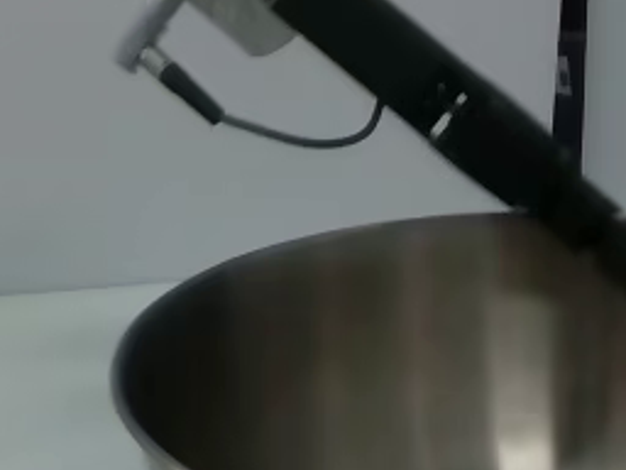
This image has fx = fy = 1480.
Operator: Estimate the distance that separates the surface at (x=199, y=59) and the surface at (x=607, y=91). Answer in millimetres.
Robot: 261 mm
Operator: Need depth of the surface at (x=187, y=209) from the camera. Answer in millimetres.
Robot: 918 mm
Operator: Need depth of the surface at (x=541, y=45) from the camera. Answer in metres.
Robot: 0.968 m
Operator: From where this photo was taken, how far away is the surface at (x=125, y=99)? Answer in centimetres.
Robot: 89.2 cm
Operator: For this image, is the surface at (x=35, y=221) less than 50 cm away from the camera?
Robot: no
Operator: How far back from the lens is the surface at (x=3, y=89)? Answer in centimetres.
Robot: 86.7 cm
